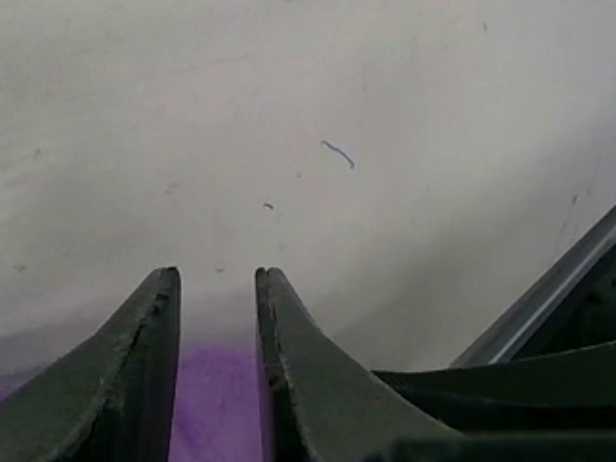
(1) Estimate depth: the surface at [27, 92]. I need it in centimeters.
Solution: 19.5
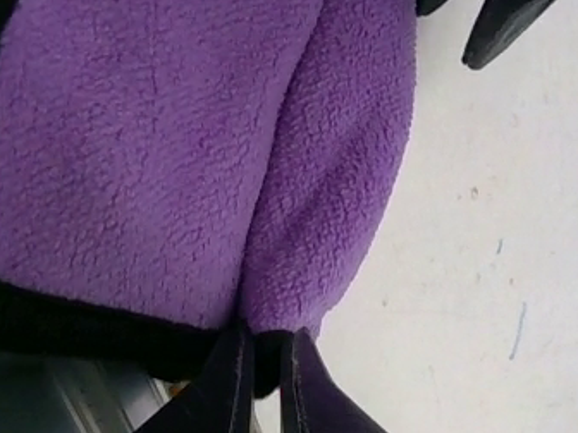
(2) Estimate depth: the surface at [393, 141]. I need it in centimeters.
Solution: 15.5
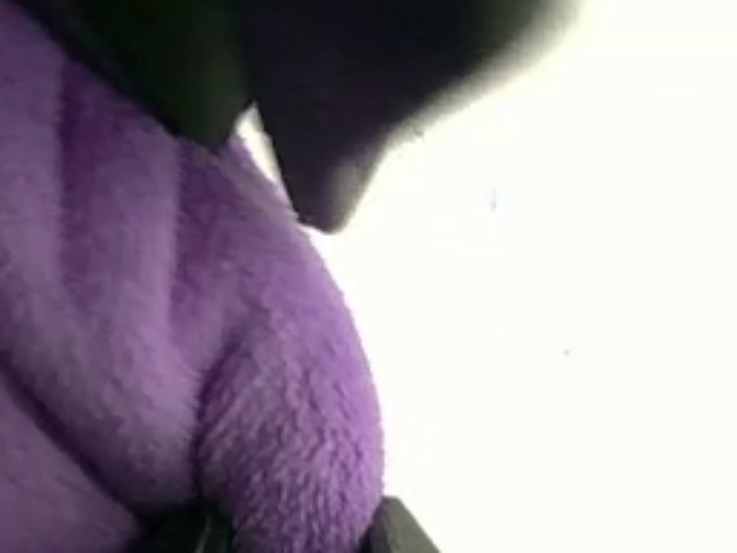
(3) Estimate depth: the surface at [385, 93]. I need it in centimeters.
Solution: 7.4
